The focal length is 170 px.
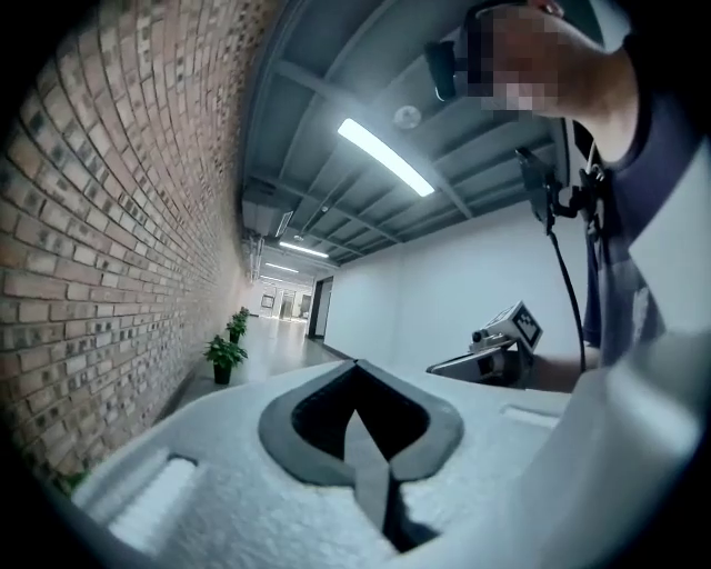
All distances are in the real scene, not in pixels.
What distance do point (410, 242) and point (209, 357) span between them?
3718mm

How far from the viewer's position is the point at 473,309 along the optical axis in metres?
2.000

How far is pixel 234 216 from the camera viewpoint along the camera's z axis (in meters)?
2.388

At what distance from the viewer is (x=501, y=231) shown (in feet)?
6.151

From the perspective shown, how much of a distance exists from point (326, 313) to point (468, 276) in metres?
3.764

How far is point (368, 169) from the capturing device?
5.926 ft

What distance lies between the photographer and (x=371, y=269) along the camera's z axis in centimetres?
400.4

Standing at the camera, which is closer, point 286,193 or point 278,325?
point 286,193

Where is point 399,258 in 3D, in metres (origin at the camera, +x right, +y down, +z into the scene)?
(0.919, -0.435, 3.383)

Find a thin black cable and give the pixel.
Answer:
[572, 298]

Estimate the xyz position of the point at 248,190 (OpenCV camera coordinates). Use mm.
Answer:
(-1557, -1302, 2055)

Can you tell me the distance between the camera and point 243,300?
12.730 ft

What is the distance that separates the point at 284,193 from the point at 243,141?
114.1 centimetres

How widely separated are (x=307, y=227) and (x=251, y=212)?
1193 mm

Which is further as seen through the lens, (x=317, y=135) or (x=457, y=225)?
(x=457, y=225)

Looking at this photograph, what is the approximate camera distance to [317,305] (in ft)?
14.863

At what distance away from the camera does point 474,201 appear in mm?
1960

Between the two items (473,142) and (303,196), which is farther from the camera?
(303,196)
